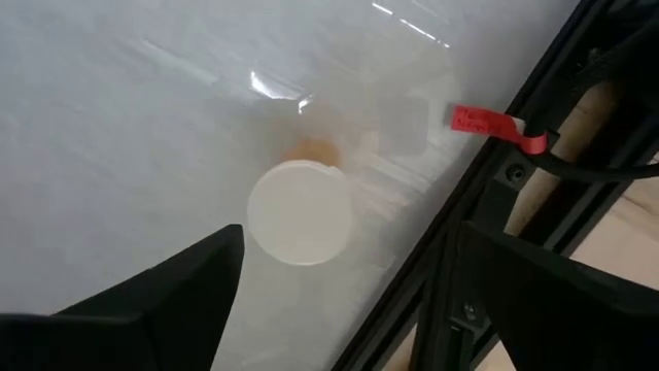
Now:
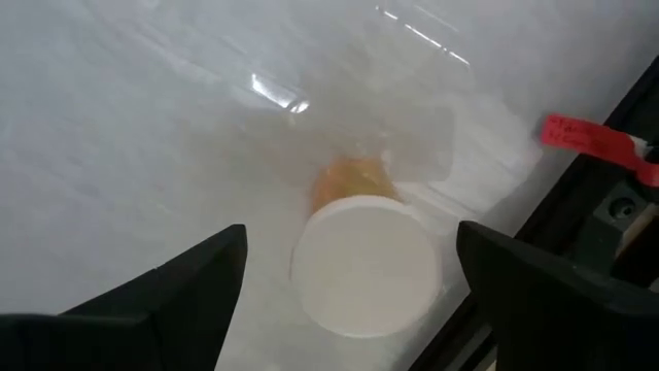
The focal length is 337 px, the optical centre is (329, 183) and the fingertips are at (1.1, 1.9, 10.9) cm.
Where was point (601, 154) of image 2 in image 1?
[498, 133]
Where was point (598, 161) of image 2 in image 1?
[498, 139]
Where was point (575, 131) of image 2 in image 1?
[476, 118]
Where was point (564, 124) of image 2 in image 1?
[468, 113]
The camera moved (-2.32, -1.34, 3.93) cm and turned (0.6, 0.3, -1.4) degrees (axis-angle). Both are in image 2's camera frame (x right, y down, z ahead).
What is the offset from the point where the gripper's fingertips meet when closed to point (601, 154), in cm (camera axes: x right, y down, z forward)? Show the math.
Match in image 1: (498, 133)
Lens distortion: small
Corrected for the turn = (498, 133) rotated by (-0.6, -0.3, 1.4) degrees = (497, 141)
Parallax in x = 497 - 601 = -104 px
Pixels from centre = 497 - 329 = 168 px
Depth = (focal length * move right - pixels from centre * move ahead) / parallax = (337 * (-2.32) - 168 * 3.93) / (-104) = (-781.84 - 660.24) / (-104) = -1442.08 / (-104) = 13.9 cm
Right of the camera: about 11.4 cm
Down from the camera: about -1.2 cm
Offset = (right, down, depth) - fingertips = (11.4, -1.2, 13.9) - (1.1, 1.9, 10.9) = (10.3, -3.1, 3.0) cm
Would the fingertips close on that exact spot? no
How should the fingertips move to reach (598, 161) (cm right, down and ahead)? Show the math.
Match in image 1: (498, 139)
Lens distortion: small
Corrected for the turn = (498, 139) rotated by (-0.6, -0.3, 1.4) degrees = (497, 147)
Parallax in x = 497 - 598 = -101 px
Pixels from centre = 497 - 329 = 168 px
Depth = (focal length * move right - pixels from centre * move ahead) / parallax = (337 * (-2.32) - 168 * 3.93) / (-101) = (-781.84 - 660.24) / (-101) = -1442.08 / (-101) = 14.3 cm
Right of the camera: about 11.6 cm
Down from the camera: about -1.0 cm
Offset = (right, down, depth) - fingertips = (11.6, -1.0, 14.3) - (1.1, 1.9, 10.9) = (10.5, -2.9, 3.4) cm
Would the fingertips close on that exact spot? no
